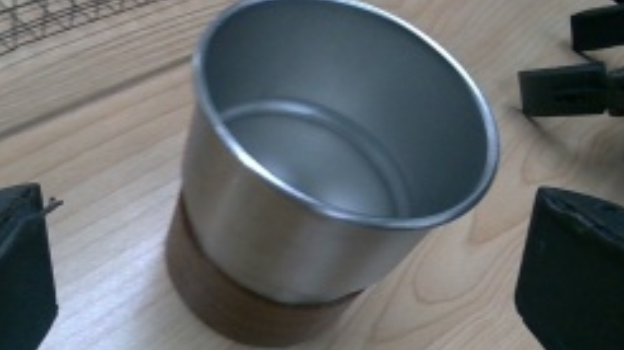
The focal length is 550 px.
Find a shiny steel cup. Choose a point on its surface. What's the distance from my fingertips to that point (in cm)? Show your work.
Where the fingertips would meet: at (300, 230), depth ~ 11.2 cm
Shiny steel cup: at (343, 148), depth ~ 18.6 cm
Ahead = object depth - fingertip depth = 18.6 - 11.2 = 7.4 cm
Right of the fingertips ~ 2.1 cm
Down from the fingertips ~ -2.6 cm
Straight-line distance = sqrt(ahead**2 + right**2 + down**2) = sqrt(7.4**2 + 2.1**2 + (-2.6)**2) = 8.1 cm
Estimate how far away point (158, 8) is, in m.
0.266
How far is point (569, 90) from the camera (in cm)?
26.7
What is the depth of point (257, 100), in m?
0.178
